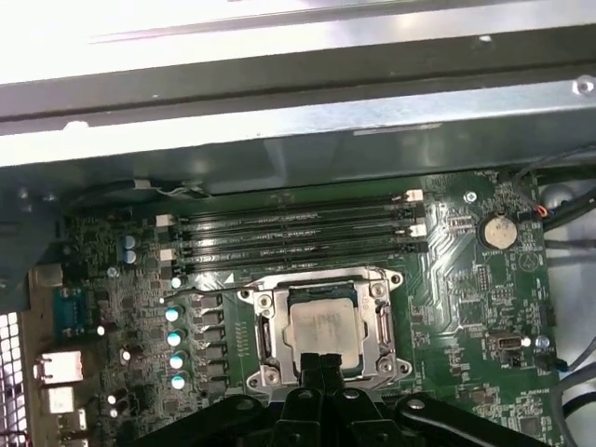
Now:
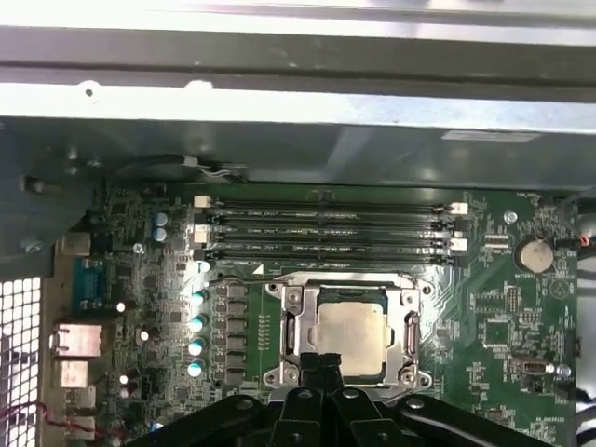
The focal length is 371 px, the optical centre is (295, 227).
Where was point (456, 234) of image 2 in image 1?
[418, 220]
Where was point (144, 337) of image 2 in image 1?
[126, 357]
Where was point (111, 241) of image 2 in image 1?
[86, 269]
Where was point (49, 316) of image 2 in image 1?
[30, 347]
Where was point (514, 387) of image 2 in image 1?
[495, 364]
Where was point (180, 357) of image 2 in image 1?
[164, 371]
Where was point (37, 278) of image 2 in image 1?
[13, 313]
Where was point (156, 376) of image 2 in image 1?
[144, 393]
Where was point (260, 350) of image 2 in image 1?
[240, 356]
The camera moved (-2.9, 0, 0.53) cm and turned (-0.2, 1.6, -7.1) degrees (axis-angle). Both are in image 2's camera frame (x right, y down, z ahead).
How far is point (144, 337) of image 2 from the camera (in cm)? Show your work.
Same point in image 1: (126, 357)
Lens distortion: small
With the camera's turn undone = (126, 357) rotated by (0.2, -1.6, 7.1) degrees = (99, 335)
Shift in x = 99 − 144 = -45 px
Pixels from centre = 99 − 295 = -196 px
Depth = (focal length × move right − pixels from centre × move ahead) ÷ shift = (371 × (-2.9) − (-196) × 0.53) ÷ (-45) = (-1075.9 − (-103.88)) ÷ (-45) = -972.02 ÷ (-45) = 21.6 cm
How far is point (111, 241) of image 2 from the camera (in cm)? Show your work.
Same point in image 1: (86, 269)
Lens distortion: small
With the camera's turn undone = (86, 269) rotated by (0.2, -1.6, 7.1) degrees = (69, 241)
Shift in x = 69 − 111 = -42 px
Pixels from centre = 69 − 295 = -226 px
Depth = (focal length × move right − pixels from centre × move ahead) ÷ shift = (371 × (-2.9) − (-226) × 0.53) ÷ (-42) = (-1075.9 − (-119.78)) ÷ (-42) = -956.12 ÷ (-42) = 22.8 cm
